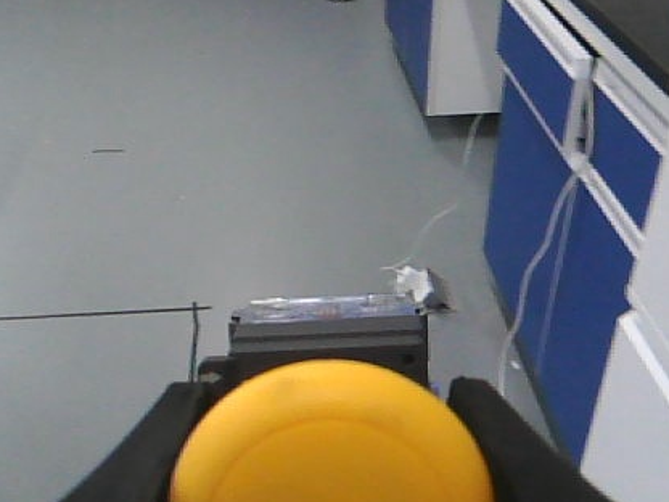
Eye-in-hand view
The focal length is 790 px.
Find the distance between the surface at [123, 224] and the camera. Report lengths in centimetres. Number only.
202
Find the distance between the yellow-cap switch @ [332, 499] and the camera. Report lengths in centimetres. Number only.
9
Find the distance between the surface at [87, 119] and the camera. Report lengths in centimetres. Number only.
249
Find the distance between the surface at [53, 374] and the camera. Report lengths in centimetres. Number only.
159
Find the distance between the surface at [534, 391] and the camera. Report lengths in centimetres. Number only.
156
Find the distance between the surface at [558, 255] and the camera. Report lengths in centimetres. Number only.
131
